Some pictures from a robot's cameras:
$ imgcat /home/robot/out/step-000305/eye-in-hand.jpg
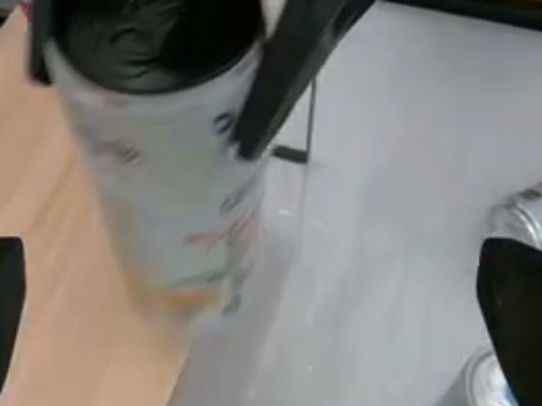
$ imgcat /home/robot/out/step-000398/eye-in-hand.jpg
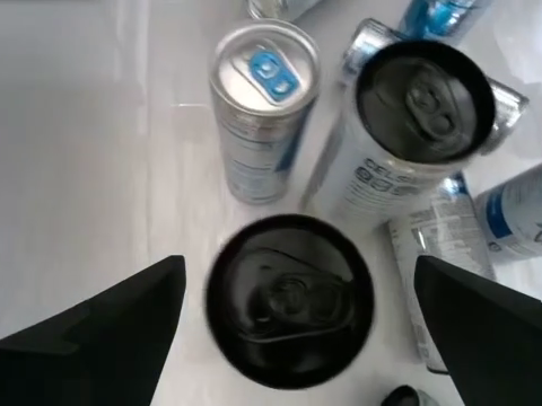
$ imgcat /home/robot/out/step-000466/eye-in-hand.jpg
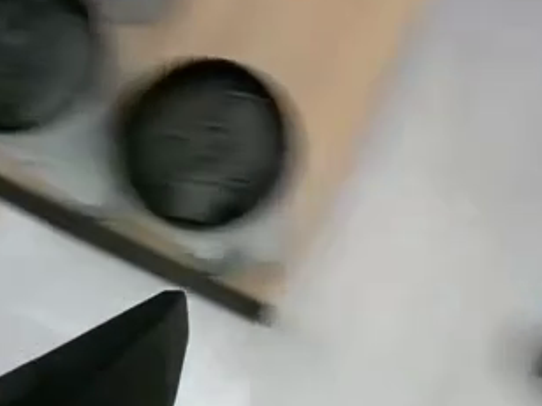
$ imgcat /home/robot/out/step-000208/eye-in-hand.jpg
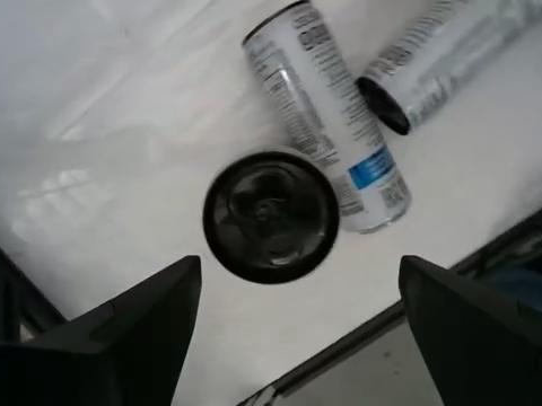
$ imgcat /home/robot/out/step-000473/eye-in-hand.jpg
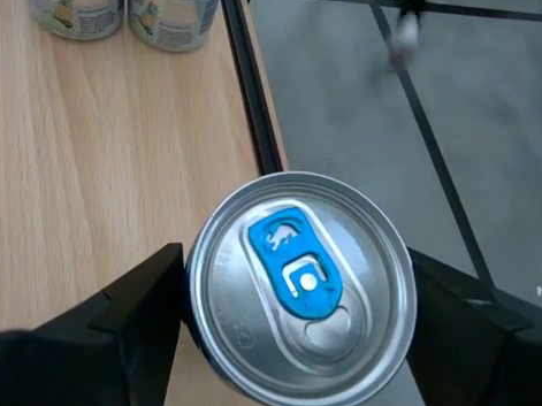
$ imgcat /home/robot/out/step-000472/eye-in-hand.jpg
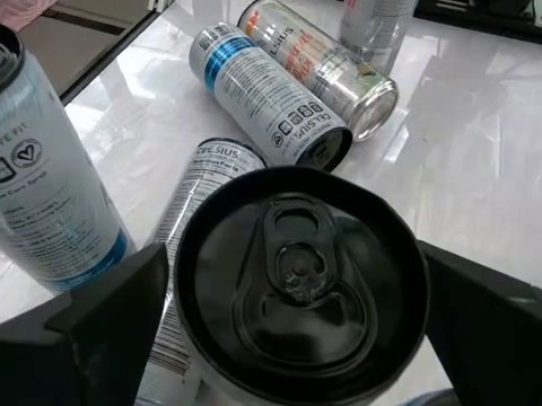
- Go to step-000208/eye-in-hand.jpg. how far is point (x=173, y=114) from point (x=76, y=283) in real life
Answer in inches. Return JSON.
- {"result_in": 6.4}
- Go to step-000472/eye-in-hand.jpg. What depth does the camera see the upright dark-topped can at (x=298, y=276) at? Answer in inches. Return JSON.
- {"result_in": 3.1}
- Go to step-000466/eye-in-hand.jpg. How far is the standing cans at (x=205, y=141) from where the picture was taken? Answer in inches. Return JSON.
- {"result_in": 6.5}
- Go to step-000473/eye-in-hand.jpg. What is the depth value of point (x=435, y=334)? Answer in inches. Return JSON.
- {"result_in": 3.2}
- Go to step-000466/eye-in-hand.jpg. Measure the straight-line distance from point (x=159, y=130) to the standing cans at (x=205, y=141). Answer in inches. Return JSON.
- {"result_in": 0.5}
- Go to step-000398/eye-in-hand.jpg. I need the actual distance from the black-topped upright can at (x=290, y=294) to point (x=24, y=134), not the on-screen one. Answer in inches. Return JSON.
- {"result_in": 11.3}
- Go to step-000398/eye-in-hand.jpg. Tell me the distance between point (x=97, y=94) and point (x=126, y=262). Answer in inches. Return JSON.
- {"result_in": 5.9}
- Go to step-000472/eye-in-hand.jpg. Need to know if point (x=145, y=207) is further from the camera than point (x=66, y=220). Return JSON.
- {"result": true}
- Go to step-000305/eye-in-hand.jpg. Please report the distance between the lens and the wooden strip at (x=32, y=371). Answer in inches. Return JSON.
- {"result_in": 11.9}
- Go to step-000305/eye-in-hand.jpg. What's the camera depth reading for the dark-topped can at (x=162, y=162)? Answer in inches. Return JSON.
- {"result_in": 6.8}
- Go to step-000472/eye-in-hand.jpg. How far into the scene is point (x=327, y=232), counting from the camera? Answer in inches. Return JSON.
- {"result_in": 3.4}
